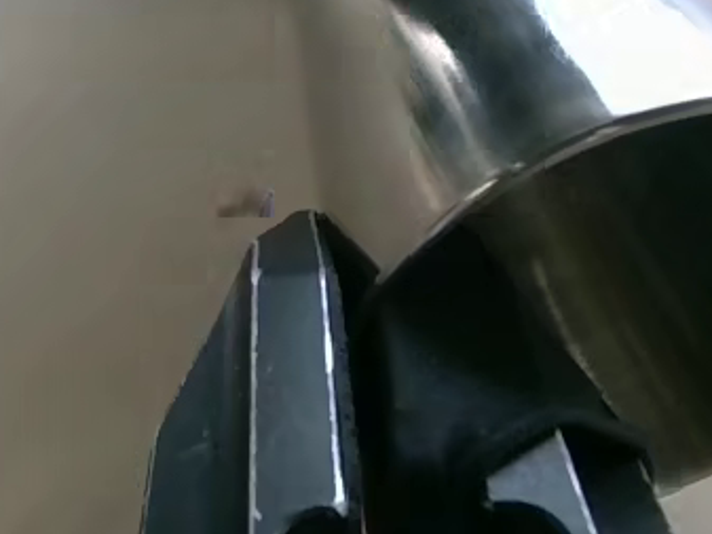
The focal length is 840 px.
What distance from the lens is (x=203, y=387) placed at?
0.066m

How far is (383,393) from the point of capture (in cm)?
6.6

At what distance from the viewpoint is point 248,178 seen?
136mm

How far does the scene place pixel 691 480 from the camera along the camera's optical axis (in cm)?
10.7

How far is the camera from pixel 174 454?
0.063m

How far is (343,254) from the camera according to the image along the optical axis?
7.8 cm

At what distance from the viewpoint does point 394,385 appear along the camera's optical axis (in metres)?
0.065

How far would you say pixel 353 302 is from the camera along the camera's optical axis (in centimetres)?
7.5

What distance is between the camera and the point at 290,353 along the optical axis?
6.6cm

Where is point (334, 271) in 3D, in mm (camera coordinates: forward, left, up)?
(75, 2, 0)

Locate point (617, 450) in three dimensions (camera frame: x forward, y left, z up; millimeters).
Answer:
(64, -19, -13)

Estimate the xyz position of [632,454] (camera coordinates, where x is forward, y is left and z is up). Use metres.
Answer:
(0.065, -0.020, -0.013)
